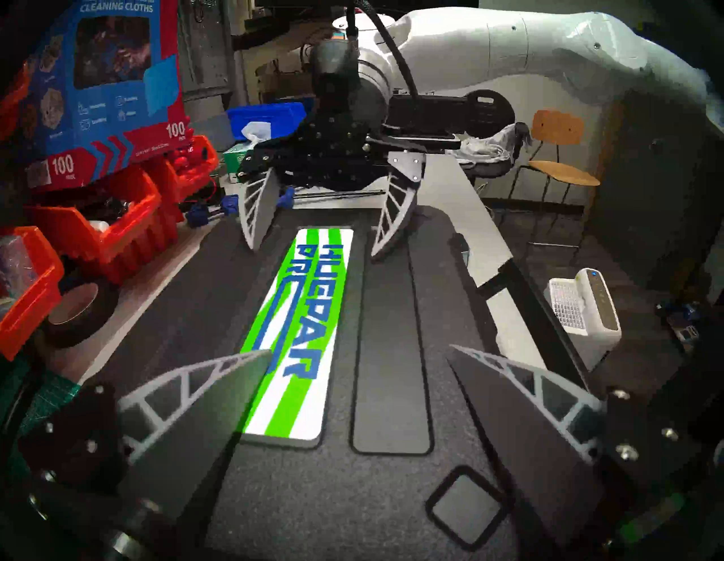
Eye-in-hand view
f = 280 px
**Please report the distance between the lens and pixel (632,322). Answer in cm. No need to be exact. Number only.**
138

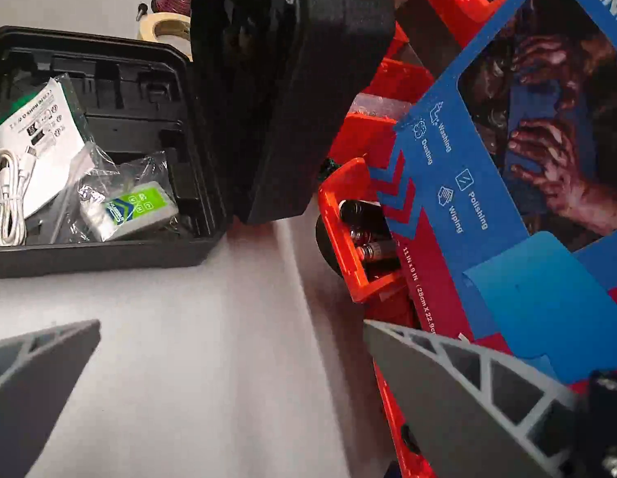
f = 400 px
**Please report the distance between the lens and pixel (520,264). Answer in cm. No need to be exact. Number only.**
19

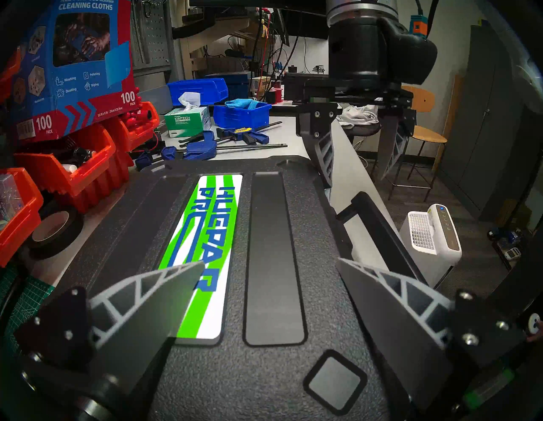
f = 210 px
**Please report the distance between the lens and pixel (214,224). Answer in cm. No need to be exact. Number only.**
15

